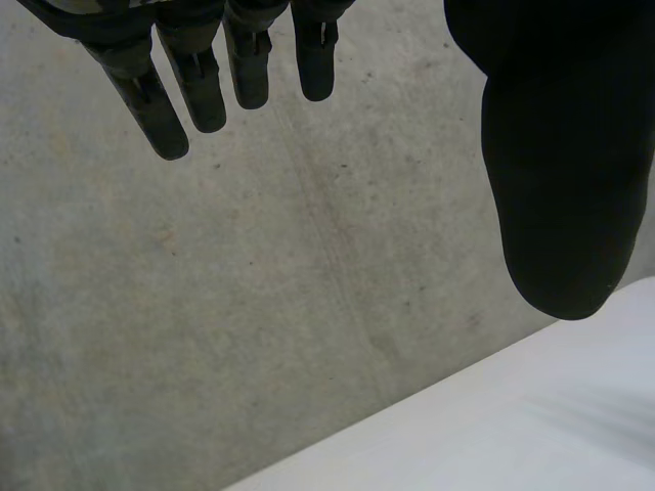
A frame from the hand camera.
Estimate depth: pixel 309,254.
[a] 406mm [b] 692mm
b
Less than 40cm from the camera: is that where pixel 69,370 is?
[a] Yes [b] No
b
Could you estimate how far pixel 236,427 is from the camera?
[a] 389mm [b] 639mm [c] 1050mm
b
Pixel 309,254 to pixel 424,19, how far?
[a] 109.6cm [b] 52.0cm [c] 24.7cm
b
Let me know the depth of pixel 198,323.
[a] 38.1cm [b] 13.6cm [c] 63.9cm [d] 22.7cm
c
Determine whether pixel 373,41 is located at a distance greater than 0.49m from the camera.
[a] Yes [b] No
a
